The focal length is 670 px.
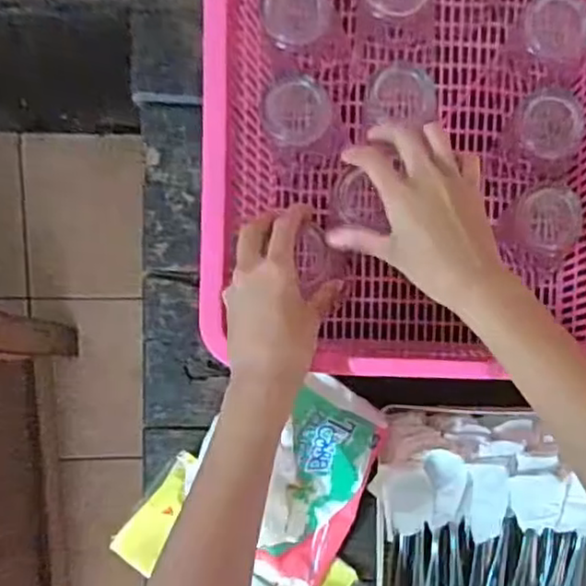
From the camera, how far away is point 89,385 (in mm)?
1346

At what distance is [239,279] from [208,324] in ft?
0.19

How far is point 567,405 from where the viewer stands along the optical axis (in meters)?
0.38

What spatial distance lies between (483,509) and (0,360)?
84.7 cm

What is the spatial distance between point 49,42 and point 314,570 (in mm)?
1129

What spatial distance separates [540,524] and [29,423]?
0.90 m

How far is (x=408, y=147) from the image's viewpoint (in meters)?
0.46

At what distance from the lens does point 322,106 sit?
538mm

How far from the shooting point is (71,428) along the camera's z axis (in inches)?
51.10

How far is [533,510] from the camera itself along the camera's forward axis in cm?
49.7

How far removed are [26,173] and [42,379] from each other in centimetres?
40.0

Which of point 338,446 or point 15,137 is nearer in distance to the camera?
point 338,446

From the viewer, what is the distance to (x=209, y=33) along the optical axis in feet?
1.77

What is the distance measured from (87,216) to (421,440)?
1052mm

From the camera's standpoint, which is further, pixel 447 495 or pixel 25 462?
pixel 25 462

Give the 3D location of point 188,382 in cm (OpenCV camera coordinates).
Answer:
(-8.7, 8.4, 61.7)

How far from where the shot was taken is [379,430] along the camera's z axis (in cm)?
50.9

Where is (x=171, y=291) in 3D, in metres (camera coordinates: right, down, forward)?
(-0.098, 0.007, 0.630)

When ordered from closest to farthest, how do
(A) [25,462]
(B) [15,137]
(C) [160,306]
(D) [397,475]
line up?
(D) [397,475], (C) [160,306], (A) [25,462], (B) [15,137]

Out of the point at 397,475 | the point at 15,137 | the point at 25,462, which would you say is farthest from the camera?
the point at 15,137

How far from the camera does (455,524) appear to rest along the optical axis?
0.52m

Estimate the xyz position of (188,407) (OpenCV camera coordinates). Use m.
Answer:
(-0.087, 0.105, 0.611)
